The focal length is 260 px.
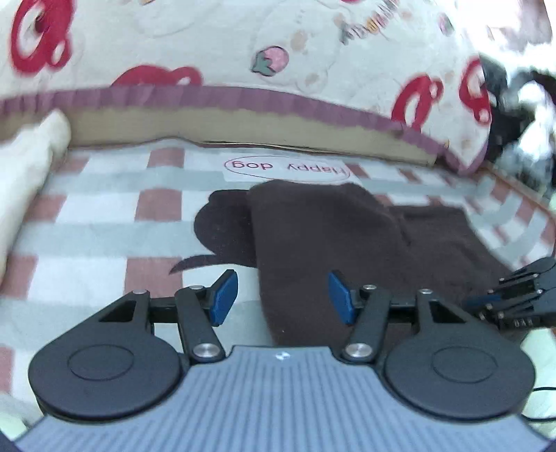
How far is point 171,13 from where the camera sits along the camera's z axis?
323 millimetres

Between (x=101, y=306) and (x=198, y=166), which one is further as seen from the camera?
(x=198, y=166)

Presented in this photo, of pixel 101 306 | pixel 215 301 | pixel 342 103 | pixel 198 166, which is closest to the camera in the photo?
pixel 215 301

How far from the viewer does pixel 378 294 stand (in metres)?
0.095

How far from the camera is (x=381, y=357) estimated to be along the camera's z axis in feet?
0.198

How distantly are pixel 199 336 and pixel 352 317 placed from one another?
61mm

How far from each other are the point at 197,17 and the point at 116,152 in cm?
30.6

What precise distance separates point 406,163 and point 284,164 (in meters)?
0.397

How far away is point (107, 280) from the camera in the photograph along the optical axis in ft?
0.777

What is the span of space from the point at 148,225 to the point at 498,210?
2.966 ft

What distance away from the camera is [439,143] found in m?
0.661

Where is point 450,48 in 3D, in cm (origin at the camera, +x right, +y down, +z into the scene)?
(46.2, -47.0, 48.0)

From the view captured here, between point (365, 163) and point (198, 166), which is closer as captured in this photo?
point (198, 166)

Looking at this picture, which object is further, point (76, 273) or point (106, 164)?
point (106, 164)

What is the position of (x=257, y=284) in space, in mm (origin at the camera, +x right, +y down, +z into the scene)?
(-27, 71, 276)

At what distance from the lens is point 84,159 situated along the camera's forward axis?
0.395 meters

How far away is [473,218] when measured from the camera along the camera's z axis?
55.4 cm

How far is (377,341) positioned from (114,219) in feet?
1.163

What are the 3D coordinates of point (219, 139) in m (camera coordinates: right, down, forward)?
(-0.131, -0.167, 0.519)

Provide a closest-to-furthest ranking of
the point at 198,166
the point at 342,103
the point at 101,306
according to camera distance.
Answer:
the point at 101,306 → the point at 198,166 → the point at 342,103

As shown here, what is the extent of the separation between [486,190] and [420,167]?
0.262 metres

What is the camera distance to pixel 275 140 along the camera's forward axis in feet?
1.812

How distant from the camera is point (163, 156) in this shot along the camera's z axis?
444 mm
